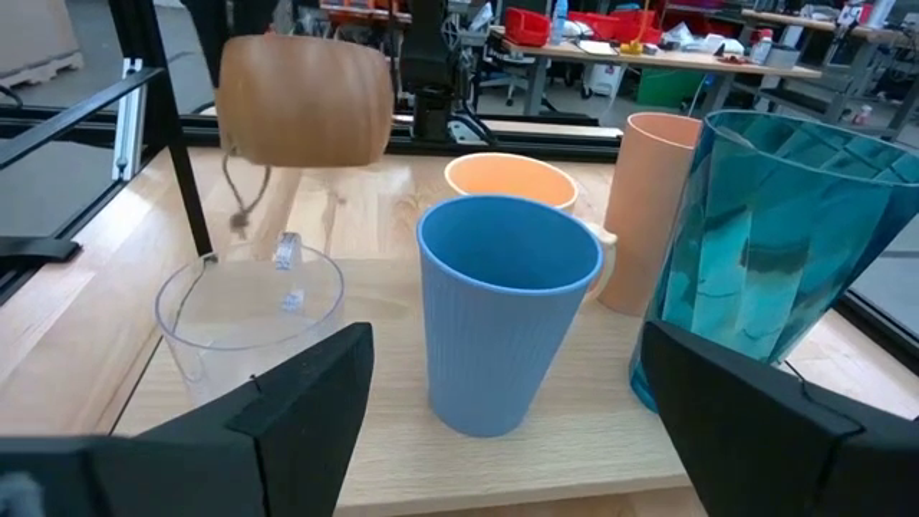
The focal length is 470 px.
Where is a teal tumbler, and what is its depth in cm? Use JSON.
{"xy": [799, 203], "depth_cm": 17.4}
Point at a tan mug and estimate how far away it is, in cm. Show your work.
Pixel: (305, 92)
Opposite edges: (216, 100), (392, 100)
Span in the image = 392 - 216 = 176 px
Actual span ≈ 9.3 cm
Depth = focal length · actual span / span in the image = 470 · 9.3 / 176 = 24.8 cm
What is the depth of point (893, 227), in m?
0.178
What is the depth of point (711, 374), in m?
0.080
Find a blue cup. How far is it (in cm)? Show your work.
Pixel: (511, 256)
Opposite edges: (427, 393), (540, 204)
Span in the image = √((540 - 427)² + (393 - 204)²) = 220 px
Actual span ≈ 11.5 cm
Depth = focal length · actual span / span in the image = 470 · 11.5 / 220 = 24.6 cm
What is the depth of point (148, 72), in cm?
25.7
